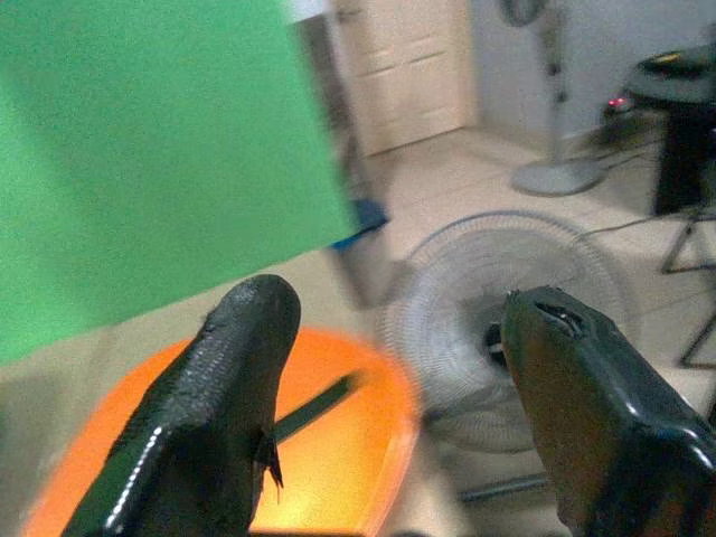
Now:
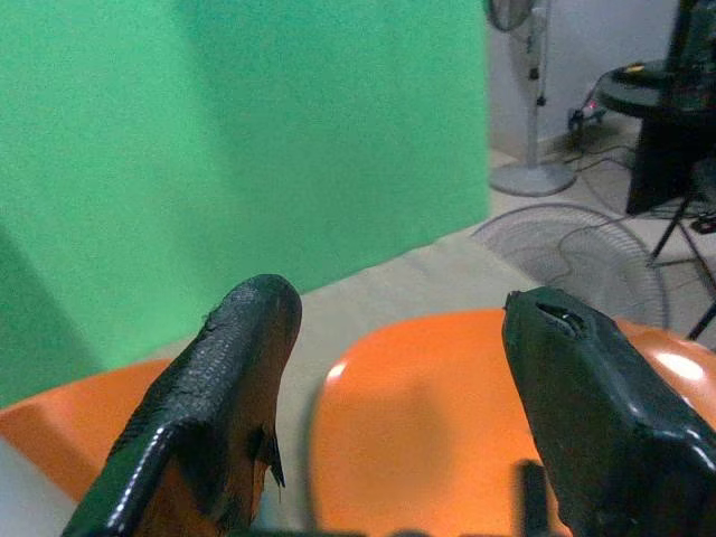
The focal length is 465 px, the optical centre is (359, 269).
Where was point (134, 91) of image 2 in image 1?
out of view
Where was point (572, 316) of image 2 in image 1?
on the gripper
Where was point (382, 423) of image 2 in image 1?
hidden
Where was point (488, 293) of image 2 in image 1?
hidden
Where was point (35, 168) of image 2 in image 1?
out of view
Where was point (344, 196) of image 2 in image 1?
[186, 219]
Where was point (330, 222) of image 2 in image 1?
[177, 242]
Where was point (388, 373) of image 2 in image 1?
hidden
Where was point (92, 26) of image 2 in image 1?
out of view
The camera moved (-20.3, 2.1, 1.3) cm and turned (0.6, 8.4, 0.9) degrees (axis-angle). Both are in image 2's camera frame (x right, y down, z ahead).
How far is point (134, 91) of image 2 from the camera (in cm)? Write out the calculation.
Match in image 1: out of view, so can't triangulate
Estimated depth ≈ 28.7 cm
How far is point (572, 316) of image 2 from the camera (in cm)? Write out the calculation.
Match in image 1: it moves with the camera, so can't triangulate
Estimated depth ≈ 8.0 cm
